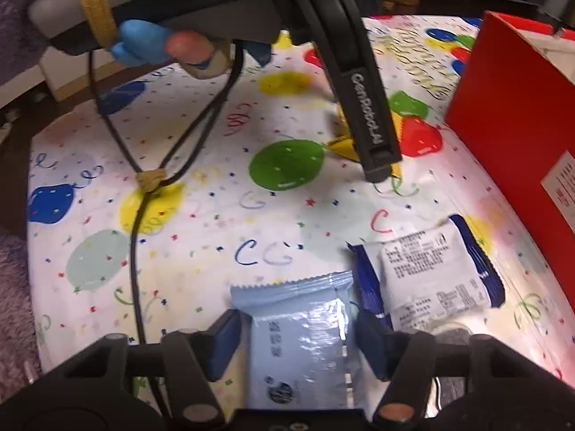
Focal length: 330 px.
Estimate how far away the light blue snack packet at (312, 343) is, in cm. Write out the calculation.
Actual span ≈ 4.3 cm
Endpoints: (248, 350), (350, 339)
Span in pixels = √((350 − 248)² + (350 − 339)²) = 103 px
Depth = focal length × actual span ÷ span in pixels = 330 × 4.3 ÷ 103 = 13.8 cm
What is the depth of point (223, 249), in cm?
19.0
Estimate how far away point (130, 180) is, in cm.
21.4
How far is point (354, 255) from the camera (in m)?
0.19
